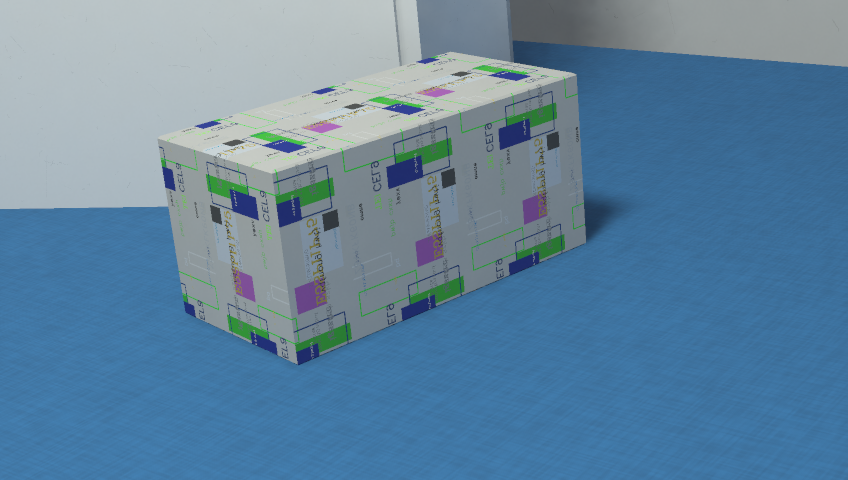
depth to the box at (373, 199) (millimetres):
476
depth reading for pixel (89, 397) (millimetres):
463
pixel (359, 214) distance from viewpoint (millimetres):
473
